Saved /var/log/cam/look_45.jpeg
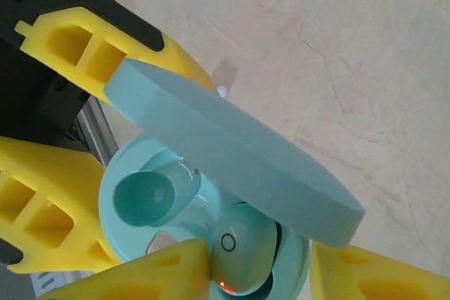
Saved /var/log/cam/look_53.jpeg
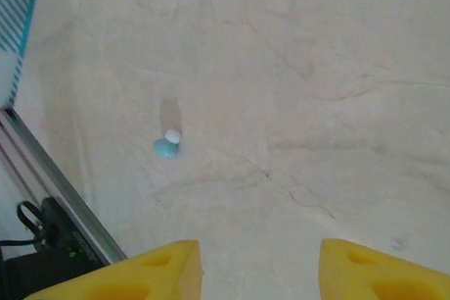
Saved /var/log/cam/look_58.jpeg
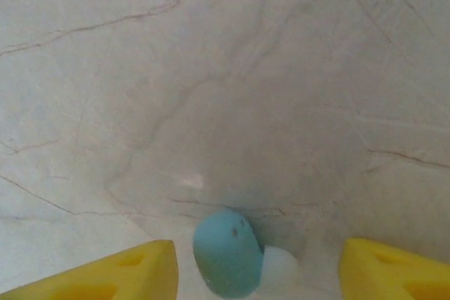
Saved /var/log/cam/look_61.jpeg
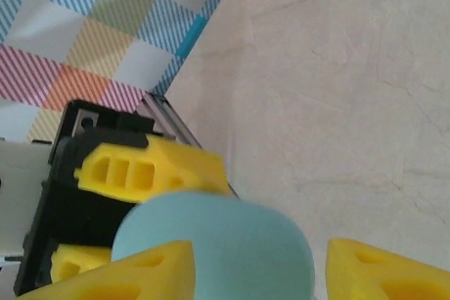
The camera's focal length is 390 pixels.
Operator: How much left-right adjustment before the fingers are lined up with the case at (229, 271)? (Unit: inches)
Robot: 0.3 left
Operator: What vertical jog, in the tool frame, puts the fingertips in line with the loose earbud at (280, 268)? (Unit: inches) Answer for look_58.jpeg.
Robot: 0.1 down
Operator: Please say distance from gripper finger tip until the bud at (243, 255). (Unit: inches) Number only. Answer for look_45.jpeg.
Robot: 0.3
